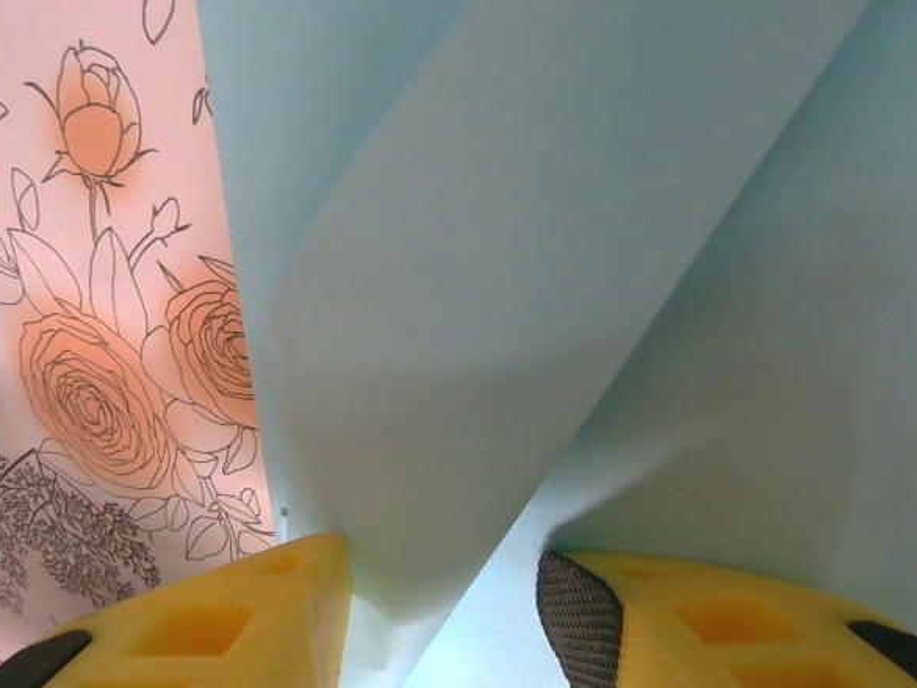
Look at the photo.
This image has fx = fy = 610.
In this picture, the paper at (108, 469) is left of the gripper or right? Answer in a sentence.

I'm going with left.

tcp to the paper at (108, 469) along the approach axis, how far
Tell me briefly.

About 3.1 centimeters.

